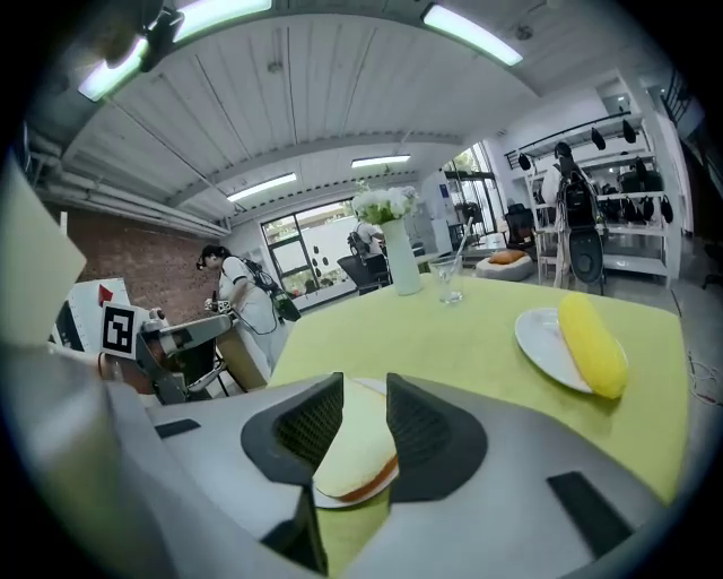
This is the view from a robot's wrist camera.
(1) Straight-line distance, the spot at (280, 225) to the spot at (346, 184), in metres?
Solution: 2.048 m
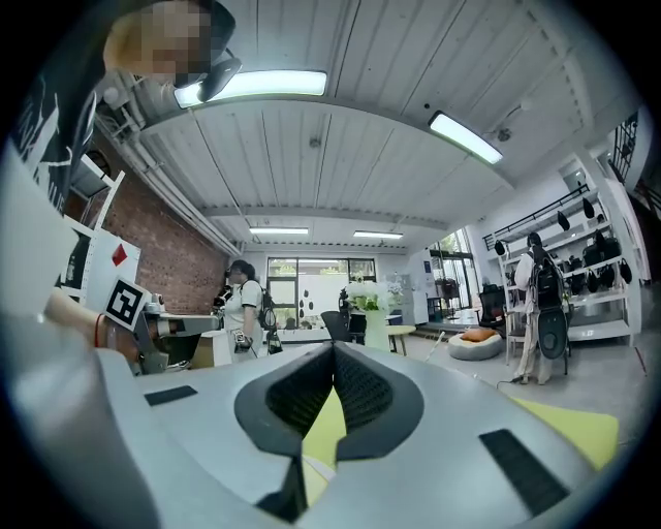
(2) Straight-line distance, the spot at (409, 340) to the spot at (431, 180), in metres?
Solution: 3.855 m
